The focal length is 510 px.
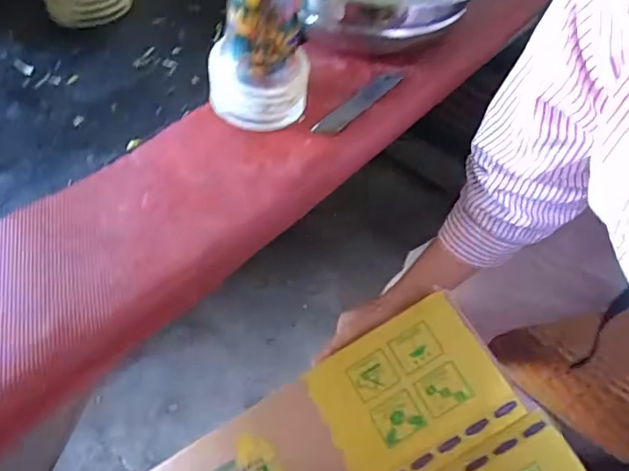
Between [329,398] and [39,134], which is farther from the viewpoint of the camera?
[329,398]

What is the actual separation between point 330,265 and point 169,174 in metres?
0.745

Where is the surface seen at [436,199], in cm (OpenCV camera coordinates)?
(25.7, -7.7, 107.0)

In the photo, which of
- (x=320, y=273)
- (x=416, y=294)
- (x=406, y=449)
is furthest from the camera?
(x=320, y=273)

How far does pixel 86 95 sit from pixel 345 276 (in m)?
0.761

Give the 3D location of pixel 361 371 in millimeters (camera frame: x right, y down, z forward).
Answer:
(40, 117, 436)

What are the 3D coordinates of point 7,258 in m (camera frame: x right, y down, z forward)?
(-0.177, 0.013, 0.292)

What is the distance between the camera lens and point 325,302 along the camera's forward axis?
1.069 m

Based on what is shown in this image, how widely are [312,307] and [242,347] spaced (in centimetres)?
16.6

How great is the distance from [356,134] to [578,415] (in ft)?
1.649

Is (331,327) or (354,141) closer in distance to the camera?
(354,141)

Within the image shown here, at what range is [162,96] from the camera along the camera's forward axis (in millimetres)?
391

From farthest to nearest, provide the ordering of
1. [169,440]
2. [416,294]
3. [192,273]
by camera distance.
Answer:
1. [169,440]
2. [416,294]
3. [192,273]

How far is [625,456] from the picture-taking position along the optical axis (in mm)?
631

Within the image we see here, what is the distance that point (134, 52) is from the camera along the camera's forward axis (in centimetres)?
41.8

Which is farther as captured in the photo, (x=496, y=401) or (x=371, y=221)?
(x=371, y=221)

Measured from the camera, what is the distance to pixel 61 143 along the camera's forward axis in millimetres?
358

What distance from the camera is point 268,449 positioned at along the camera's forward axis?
43.2 centimetres

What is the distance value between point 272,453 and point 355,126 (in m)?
0.280

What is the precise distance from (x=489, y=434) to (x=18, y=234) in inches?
14.06

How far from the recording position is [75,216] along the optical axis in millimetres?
317

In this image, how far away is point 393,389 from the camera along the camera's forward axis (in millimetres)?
422

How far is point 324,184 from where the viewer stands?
0.377m
